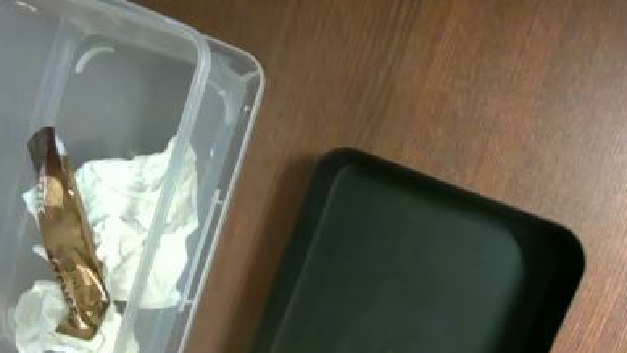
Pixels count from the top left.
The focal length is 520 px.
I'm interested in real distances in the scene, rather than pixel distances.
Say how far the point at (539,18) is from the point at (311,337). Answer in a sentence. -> The actual distance between the point at (539,18) and the point at (311,337) is close to 286 mm.
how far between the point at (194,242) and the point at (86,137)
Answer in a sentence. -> Between the point at (194,242) and the point at (86,137), the distance is 134 mm.
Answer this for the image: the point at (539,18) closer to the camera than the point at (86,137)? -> Yes
